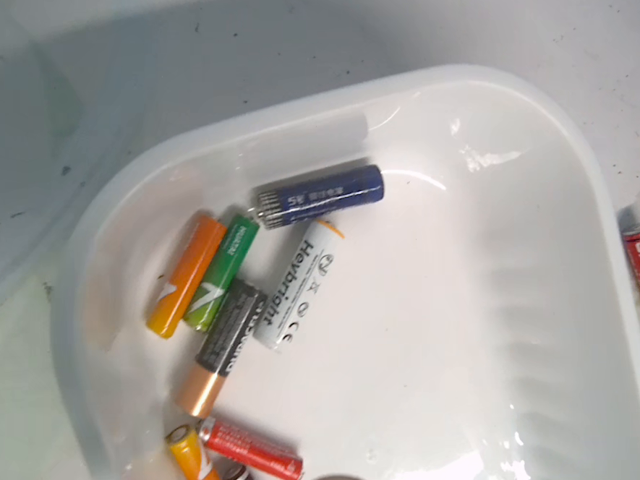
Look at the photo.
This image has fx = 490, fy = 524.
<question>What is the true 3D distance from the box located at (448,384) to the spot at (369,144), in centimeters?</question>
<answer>Roughly 9.9 centimeters.</answer>
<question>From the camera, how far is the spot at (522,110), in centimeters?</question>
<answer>Close to 14.0 centimeters.</answer>
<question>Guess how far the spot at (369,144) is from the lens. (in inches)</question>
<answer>Roughly 7.5 inches.</answer>
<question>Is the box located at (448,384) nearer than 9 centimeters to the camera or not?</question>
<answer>no</answer>
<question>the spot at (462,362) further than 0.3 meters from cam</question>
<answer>no</answer>
